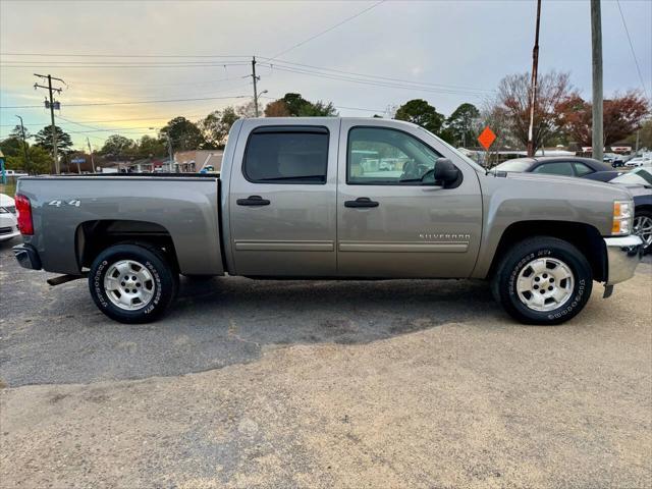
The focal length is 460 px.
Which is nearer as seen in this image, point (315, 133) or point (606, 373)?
point (606, 373)

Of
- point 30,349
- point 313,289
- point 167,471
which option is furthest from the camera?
point 313,289

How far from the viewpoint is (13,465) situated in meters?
2.41

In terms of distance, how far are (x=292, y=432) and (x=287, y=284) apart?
3.09 m

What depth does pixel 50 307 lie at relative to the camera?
5051mm

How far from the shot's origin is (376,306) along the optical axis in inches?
190

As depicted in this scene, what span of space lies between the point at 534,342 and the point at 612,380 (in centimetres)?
70

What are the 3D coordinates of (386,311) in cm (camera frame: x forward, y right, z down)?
(468, 62, 68)

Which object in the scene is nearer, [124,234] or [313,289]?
[124,234]

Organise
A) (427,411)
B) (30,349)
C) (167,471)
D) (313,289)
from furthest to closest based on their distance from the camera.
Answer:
(313,289)
(30,349)
(427,411)
(167,471)

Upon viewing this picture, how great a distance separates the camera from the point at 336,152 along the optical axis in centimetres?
420

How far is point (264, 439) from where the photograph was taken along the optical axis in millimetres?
2584

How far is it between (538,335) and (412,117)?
223ft

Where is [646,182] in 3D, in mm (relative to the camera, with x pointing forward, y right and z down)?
(7938, 5560, -1070)

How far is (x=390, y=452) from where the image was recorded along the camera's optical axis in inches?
96.3

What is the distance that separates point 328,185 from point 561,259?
221 cm

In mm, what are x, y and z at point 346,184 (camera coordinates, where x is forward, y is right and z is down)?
(4145, 189, -540)

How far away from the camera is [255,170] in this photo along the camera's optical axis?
14.0ft

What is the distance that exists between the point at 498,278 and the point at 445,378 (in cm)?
138

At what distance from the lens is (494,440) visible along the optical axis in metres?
2.55

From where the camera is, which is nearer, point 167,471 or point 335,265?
point 167,471

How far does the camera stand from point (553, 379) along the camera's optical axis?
10.7ft

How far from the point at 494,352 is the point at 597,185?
6.05 feet
